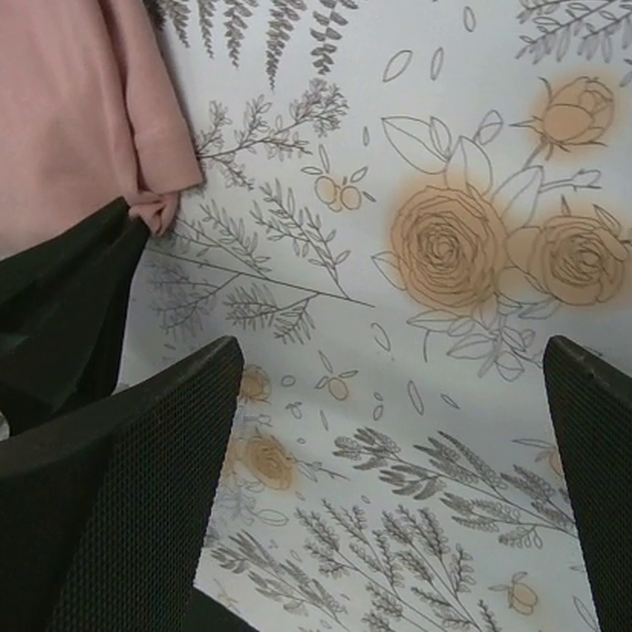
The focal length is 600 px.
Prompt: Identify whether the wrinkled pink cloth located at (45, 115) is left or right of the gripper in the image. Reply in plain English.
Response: The wrinkled pink cloth located at (45, 115) is positioned to the gripper's left.

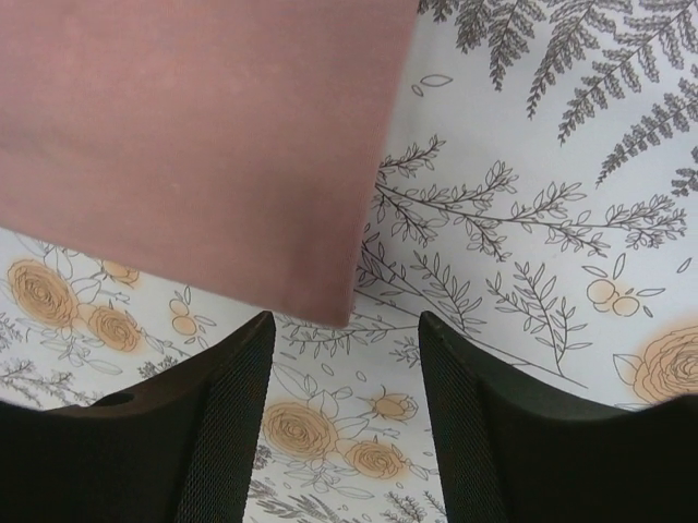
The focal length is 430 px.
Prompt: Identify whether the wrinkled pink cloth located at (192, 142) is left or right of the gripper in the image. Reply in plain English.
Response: The wrinkled pink cloth located at (192, 142) is positioned to the gripper's left.

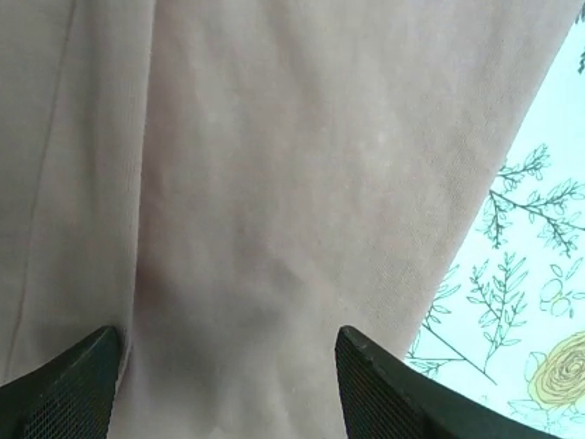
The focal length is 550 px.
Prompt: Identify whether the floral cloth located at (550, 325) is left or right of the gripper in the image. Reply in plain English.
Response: The floral cloth located at (550, 325) is positioned to the gripper's right.

